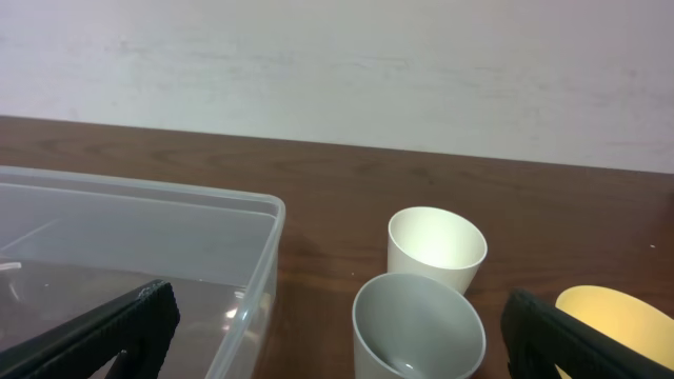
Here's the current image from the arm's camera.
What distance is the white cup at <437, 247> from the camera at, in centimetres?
30.4 centimeters
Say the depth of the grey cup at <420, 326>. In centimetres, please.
24.1 centimeters
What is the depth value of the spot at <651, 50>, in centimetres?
49.4 centimeters
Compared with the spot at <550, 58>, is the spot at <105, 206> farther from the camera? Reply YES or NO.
NO
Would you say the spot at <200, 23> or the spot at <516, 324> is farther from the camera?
The spot at <200, 23>
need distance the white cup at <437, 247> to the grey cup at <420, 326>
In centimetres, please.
8.4 centimeters
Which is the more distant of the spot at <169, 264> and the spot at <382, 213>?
The spot at <382, 213>
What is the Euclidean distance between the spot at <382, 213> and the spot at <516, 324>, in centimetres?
34.8 centimeters
